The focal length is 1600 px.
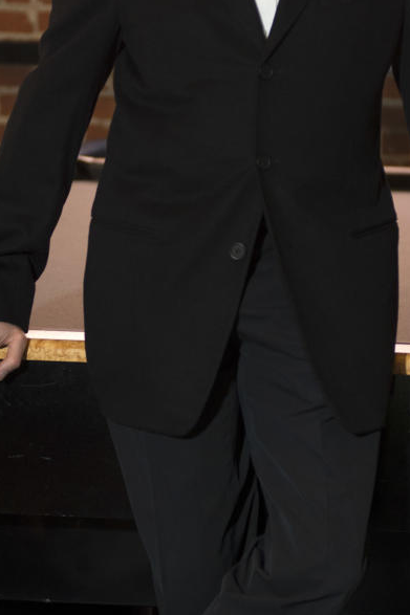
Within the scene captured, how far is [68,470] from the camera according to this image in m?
1.99

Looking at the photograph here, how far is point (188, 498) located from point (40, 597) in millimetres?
415

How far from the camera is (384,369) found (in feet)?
6.00

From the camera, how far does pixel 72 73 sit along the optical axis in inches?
73.4

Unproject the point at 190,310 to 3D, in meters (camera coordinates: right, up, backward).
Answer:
(-0.02, 0.00, -1.81)

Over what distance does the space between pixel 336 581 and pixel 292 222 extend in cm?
41

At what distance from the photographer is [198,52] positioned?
1.79m

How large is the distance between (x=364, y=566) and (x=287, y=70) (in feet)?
1.90

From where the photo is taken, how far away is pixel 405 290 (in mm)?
2516

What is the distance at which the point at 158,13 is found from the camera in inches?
70.8

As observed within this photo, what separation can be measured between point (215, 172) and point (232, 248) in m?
0.09

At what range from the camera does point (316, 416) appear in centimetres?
182

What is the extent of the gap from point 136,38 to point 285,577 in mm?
638

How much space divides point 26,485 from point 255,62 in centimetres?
61

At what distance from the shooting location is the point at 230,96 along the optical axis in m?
1.78

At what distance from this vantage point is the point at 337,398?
1.80m

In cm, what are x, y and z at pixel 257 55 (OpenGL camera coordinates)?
(6, 28, -177)

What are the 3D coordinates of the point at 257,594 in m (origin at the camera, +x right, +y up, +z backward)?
(0.06, -0.33, -1.83)
